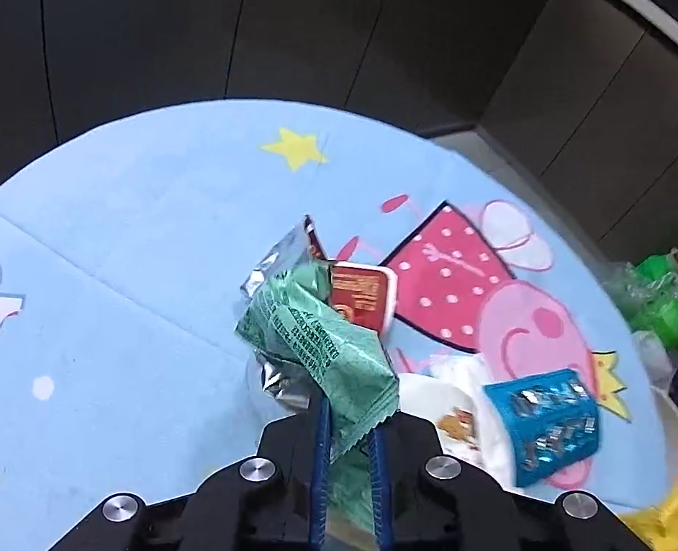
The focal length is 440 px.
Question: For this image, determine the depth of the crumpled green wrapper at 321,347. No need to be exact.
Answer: About 113 mm.

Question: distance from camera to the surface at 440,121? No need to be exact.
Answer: About 1371 mm.

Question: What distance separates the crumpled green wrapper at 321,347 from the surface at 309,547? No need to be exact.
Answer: About 55 mm.

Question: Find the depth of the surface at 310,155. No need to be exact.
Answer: About 337 mm.

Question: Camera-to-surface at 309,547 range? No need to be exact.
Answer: About 65 mm.

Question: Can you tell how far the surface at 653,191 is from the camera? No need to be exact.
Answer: About 1068 mm.

